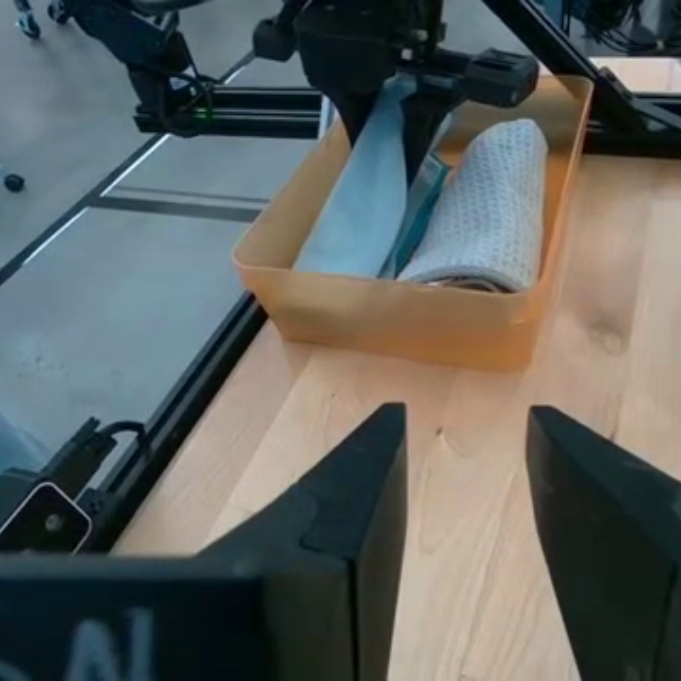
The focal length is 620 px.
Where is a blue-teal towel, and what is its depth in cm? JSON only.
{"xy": [369, 190], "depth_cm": 38.9}
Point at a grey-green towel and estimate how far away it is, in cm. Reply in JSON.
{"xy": [481, 205], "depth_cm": 38.7}
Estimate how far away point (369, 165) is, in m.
0.387
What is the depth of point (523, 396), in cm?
34.4
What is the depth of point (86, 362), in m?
1.578
